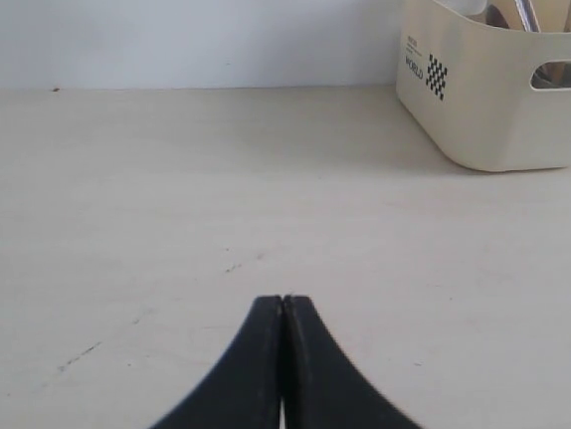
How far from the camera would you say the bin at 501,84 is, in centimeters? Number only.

43.0

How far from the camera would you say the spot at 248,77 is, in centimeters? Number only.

65.1

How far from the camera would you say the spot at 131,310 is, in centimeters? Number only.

34.6

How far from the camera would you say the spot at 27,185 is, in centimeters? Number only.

46.8

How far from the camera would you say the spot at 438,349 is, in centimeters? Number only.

32.3

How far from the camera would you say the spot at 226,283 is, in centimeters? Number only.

36.8

